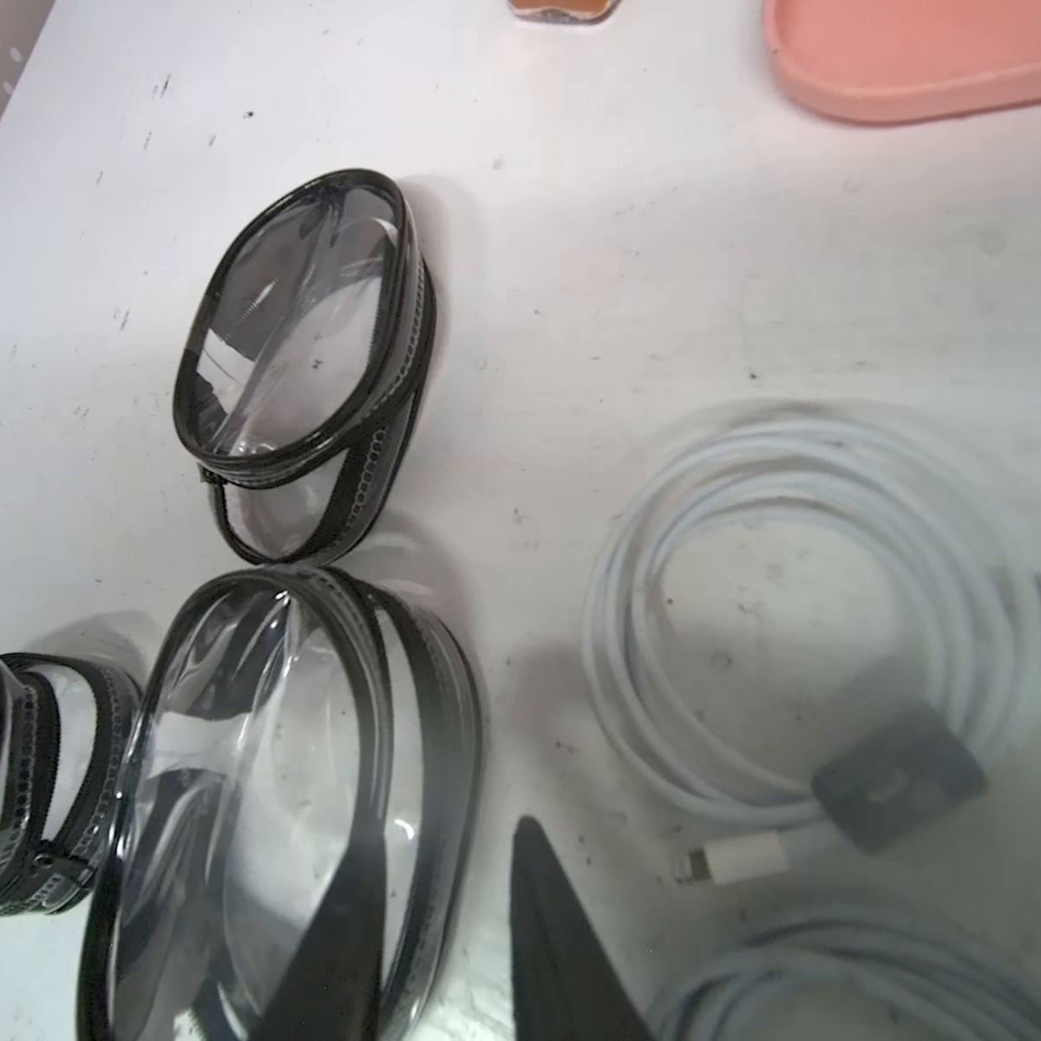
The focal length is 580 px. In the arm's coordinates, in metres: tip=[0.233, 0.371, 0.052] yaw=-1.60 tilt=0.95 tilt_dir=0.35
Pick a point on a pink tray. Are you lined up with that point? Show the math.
Pink tray: pixel (869, 59)
Going straight down, the gripper lands at: (533, 829)
Error right in the picture ≈ 0.096 m
Error up in the picture ≈ 0.162 m
Picture right, in the arm's axes = (cos(yaw), sin(yaw)) = (cos(-1.60), sin(-1.60)) = (-0.029, -1.000)
Picture up, in the arm's axes = (-sin(yaw), cos(yaw)) = (1.000, -0.029)
Move = error right × picture right + error up × picture up = 0.096 × (-0.029, -1.000) + 0.162 × (1.000, -0.029) = (0.159, -0.101) m
Target = tip + move = (0.233, 0.371) + (0.159, -0.101) = (0.392, 0.270) m
Distance to move = √(0.159² + (-0.101)²) = 0.188 m
Lined up (within 0.02 m)? 0.188 ≥ 0.02, so no
